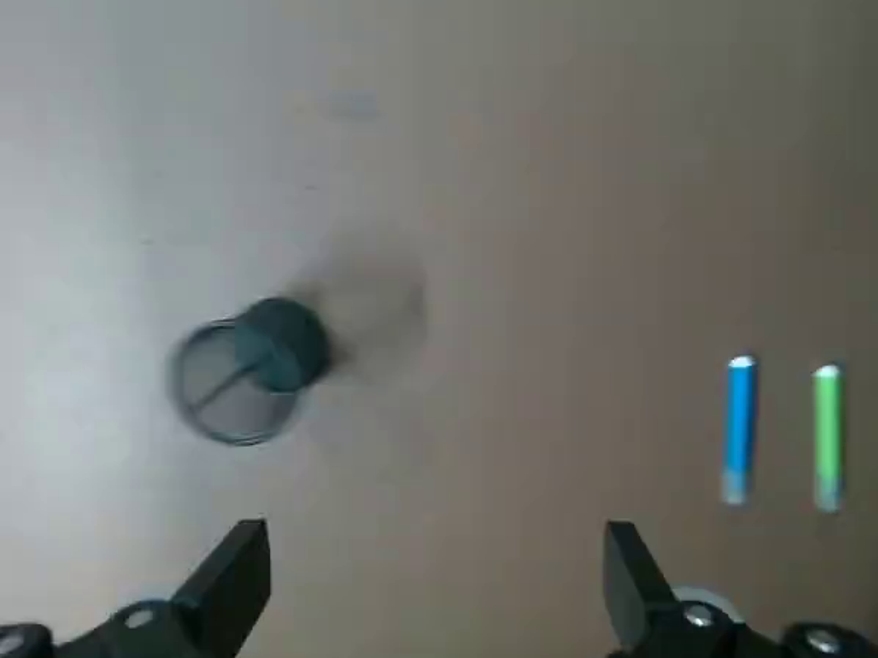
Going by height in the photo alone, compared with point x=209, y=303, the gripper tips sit lower.
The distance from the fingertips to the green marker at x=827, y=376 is 448 mm.
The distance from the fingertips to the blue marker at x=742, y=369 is 399 mm.
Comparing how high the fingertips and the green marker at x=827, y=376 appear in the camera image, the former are lower.
